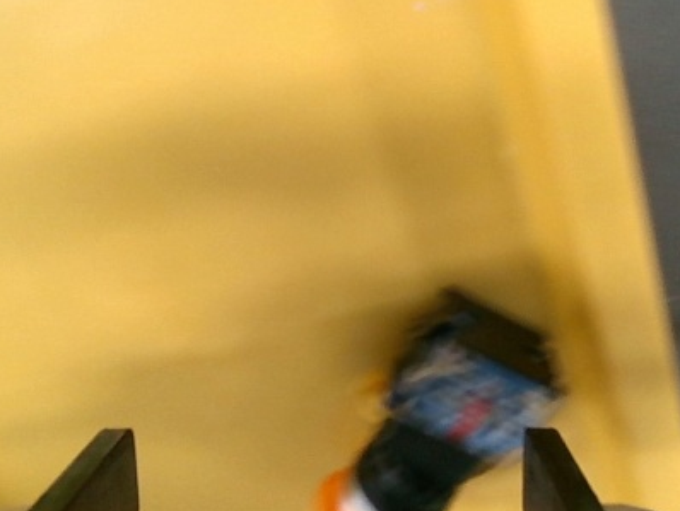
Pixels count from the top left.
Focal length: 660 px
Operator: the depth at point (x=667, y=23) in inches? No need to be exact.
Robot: Around 6 in
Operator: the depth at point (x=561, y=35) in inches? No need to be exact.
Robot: Around 5 in
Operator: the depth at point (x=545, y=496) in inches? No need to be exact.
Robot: Around 5 in
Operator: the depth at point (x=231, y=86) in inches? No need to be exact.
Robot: Around 6 in
